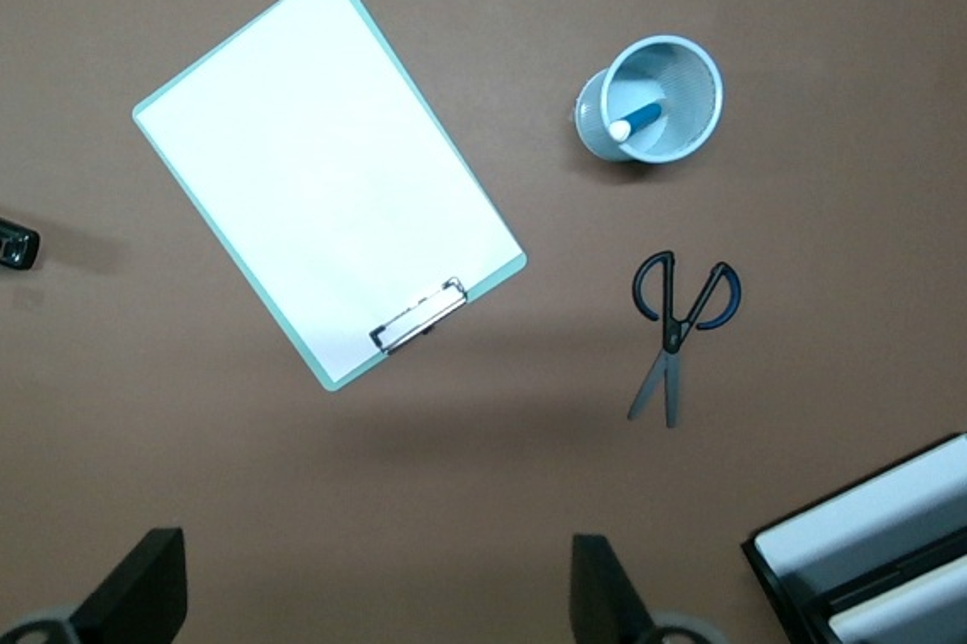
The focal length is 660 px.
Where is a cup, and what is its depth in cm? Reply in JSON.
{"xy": [667, 70], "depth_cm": 52.2}
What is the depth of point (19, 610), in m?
0.655
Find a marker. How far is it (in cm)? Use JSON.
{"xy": [644, 112], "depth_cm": 53.4}
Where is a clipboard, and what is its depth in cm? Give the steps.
Location: (299, 138)
Edge pixels: (231, 36), (433, 324)
Size in pixels = √((433 - 231)² + (324 - 36)²) = 352 px
Actual size ≈ 30.8 cm
Depth = focal length × actual size / size in pixels = 660 × 30.8 / 352 = 57.8 cm
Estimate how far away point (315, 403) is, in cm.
61.9
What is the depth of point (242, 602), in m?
0.650
